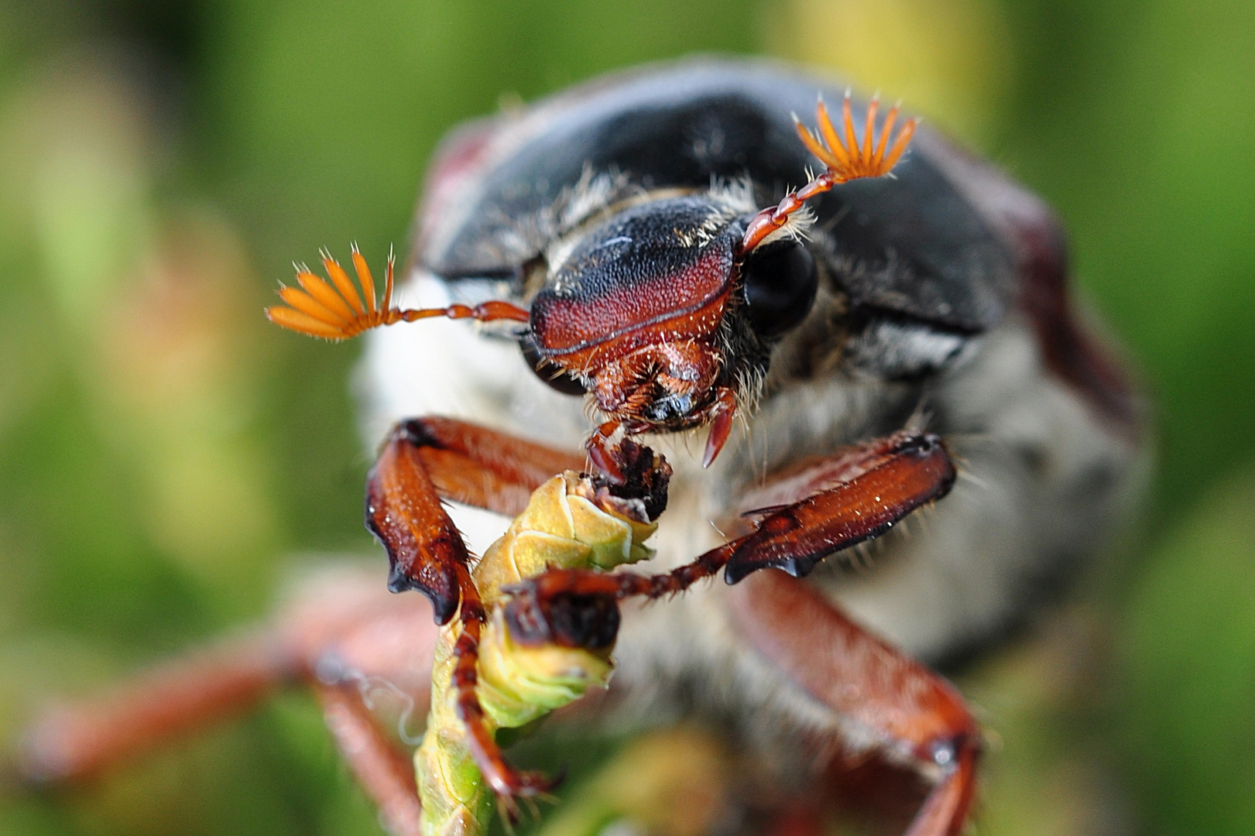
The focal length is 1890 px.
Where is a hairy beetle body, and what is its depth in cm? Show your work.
Pixel: (804, 387)
Edge pixels: (428, 179), (1105, 531)
Size in the image = √((1105 - 428)² + (531 - 179)²) = 763 px
Physical size ≈ 1.4 cm
Depth = focal length × physical size / size in the image = 1890 × 1.4 / 763 = 3.5 cm
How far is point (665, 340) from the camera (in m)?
0.026
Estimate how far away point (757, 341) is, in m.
0.028
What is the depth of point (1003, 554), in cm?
3.9
